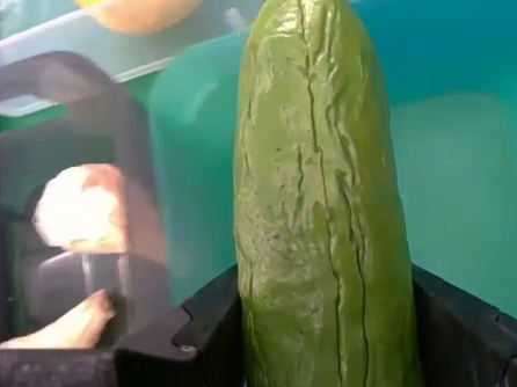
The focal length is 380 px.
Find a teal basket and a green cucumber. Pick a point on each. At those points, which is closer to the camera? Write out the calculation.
Teal basket: pixel (486, 152), depth ~ 16.3 cm
Green cucumber: pixel (326, 220), depth ~ 7.6 cm
Comparison: 7.6 < 16.3
Closer to the camera: green cucumber
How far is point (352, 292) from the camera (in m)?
0.073
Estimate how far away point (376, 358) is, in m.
0.072
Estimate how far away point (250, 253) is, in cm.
8.0
